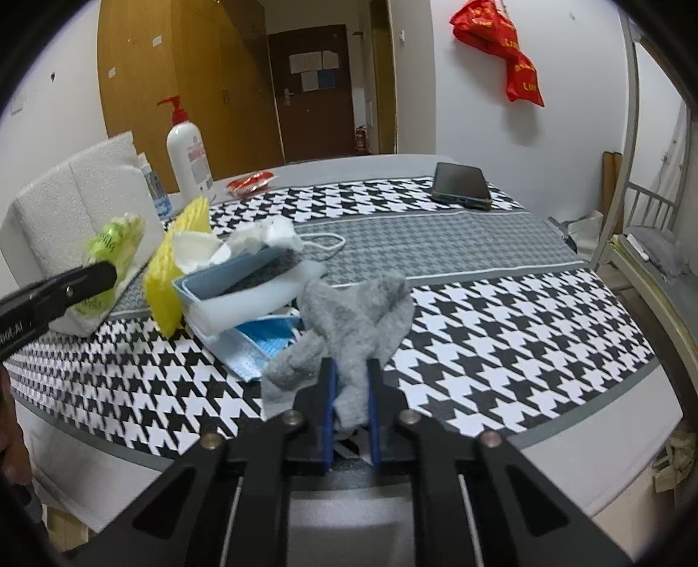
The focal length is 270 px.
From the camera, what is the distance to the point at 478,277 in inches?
7.50

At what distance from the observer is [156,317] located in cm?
15.3

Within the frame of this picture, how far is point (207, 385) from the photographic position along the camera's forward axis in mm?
138

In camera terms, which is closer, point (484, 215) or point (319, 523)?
point (319, 523)

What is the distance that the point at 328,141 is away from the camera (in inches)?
131.93

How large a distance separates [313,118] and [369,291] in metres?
3.873

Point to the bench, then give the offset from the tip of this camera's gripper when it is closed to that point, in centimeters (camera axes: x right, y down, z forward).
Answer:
(502,314), offset (10.3, -2.4, 3.2)

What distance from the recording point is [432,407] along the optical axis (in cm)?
12.1

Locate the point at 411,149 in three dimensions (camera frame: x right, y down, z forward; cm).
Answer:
(39.8, -94.4, 149.9)

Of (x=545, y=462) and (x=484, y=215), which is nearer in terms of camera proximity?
(x=545, y=462)

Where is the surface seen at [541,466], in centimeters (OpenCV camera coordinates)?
(9.3, 8.2, 8.5)

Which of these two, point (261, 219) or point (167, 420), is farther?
point (261, 219)

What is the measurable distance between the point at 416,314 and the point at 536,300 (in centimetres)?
9.9

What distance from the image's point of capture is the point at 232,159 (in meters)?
1.711

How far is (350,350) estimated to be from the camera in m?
0.122

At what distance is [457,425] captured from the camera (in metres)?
0.112

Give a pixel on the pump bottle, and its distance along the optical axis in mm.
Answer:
(188,153), 304 mm

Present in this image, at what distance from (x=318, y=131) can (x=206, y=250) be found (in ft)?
12.627

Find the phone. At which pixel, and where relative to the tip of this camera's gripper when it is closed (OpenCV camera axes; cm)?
[460,181], offset (15.3, -19.7, 19.5)

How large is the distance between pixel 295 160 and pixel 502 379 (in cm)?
403.4
